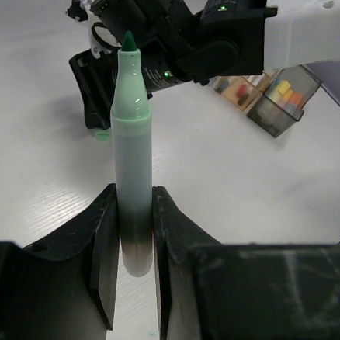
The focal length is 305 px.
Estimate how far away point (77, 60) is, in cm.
36.9
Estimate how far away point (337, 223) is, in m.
0.522
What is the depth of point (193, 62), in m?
0.281
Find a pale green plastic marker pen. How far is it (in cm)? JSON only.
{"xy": [131, 123], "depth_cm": 9.6}
